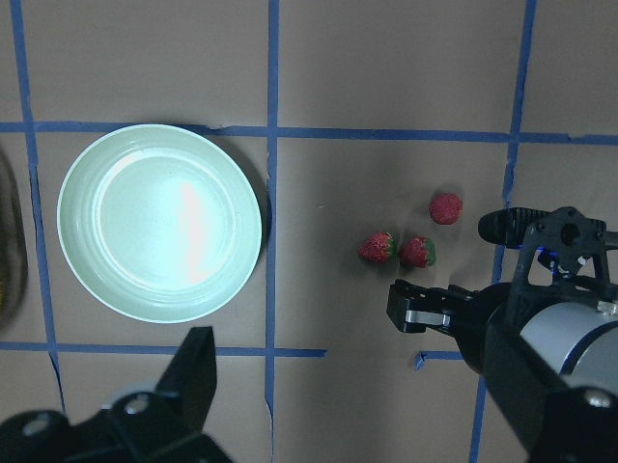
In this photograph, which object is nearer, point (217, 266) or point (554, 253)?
point (554, 253)

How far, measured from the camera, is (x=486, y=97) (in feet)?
1.41

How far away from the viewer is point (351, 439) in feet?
1.70

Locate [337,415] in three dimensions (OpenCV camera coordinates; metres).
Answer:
(0.023, 0.210, 0.510)

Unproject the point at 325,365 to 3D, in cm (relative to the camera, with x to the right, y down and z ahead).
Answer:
(1.0, 14.9, 49.5)

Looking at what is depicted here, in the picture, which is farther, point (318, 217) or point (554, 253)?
point (318, 217)

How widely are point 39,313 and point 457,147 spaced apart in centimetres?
46.4

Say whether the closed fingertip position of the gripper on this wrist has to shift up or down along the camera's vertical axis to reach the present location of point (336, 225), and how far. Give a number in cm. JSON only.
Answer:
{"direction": "up", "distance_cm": 4.3}

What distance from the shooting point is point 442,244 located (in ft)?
1.52

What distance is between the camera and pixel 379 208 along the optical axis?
0.46 meters

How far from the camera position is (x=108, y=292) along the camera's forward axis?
0.45 metres

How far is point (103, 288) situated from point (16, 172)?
0.14 m

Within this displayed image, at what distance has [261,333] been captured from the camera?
48.5cm

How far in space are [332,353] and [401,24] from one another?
1.107 ft

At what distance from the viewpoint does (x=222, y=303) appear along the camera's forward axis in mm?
450

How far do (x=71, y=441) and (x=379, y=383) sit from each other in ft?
1.45

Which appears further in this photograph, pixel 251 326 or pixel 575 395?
pixel 251 326

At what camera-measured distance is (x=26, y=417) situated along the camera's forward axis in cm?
9.6

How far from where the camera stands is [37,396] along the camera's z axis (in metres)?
0.50

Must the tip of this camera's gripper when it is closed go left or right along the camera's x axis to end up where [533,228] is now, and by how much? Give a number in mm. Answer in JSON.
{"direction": "right", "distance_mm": 122}

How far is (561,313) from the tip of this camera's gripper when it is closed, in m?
0.16

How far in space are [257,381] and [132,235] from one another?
206 millimetres

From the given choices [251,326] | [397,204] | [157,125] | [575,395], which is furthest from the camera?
[251,326]

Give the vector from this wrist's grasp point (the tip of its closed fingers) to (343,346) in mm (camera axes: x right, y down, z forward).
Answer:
(17, 89, 331)

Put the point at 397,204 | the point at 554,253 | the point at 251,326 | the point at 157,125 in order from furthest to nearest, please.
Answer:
the point at 251,326 > the point at 397,204 > the point at 157,125 > the point at 554,253

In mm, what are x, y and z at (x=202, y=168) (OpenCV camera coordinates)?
(-110, -59, 437)

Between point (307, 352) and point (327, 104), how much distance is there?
0.26 meters
